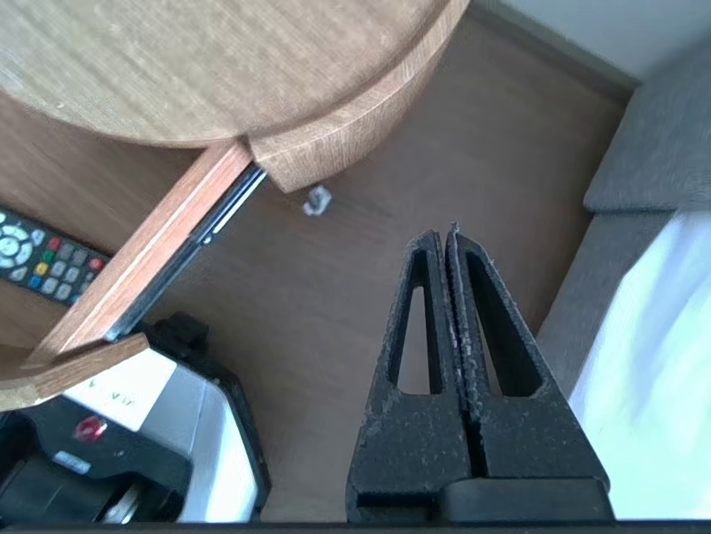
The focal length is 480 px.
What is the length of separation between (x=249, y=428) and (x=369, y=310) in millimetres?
348

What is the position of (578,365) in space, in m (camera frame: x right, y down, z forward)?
(0.302, 0.133, 0.617)

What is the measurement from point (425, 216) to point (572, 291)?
31.9cm

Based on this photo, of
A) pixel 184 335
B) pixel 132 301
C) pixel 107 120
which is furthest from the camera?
pixel 184 335

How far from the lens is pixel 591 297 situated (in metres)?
0.675

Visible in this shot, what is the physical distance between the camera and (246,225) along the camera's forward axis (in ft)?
3.119

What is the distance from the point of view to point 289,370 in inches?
37.30

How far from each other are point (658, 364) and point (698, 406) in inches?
2.77

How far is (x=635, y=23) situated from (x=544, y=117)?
25.8 cm

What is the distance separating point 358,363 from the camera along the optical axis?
37.09 inches

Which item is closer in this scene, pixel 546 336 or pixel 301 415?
pixel 546 336

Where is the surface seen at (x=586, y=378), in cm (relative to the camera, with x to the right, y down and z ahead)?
(28.6, 13.8, 56.2)

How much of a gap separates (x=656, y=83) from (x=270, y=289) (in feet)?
2.570

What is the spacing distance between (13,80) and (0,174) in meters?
0.133

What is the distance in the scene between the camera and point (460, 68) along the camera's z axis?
37.10 inches

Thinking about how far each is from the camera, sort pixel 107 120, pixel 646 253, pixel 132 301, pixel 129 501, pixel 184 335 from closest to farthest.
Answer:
pixel 107 120 < pixel 132 301 < pixel 646 253 < pixel 129 501 < pixel 184 335

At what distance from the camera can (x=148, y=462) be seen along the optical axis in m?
0.646

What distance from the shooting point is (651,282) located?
0.534 m

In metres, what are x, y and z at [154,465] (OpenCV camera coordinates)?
(-0.261, 0.259, 0.647)

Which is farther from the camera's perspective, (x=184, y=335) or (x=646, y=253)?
(x=184, y=335)

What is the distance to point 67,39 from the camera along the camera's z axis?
297 mm

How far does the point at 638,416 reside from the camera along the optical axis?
459mm

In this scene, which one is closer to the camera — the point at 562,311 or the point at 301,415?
the point at 562,311
